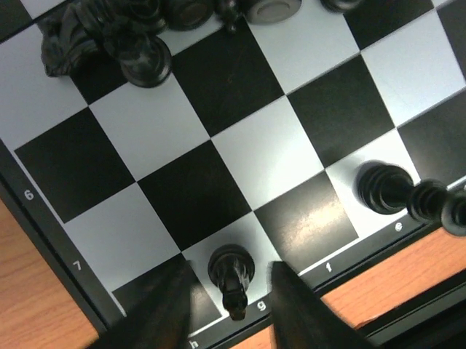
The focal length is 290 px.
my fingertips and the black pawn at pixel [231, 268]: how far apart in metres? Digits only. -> 0.004
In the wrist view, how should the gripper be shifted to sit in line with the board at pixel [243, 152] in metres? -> right by 0.004, up by 0.035
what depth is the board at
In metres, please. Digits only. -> 0.105
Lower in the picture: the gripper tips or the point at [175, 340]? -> the point at [175, 340]
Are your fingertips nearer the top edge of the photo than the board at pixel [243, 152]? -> no
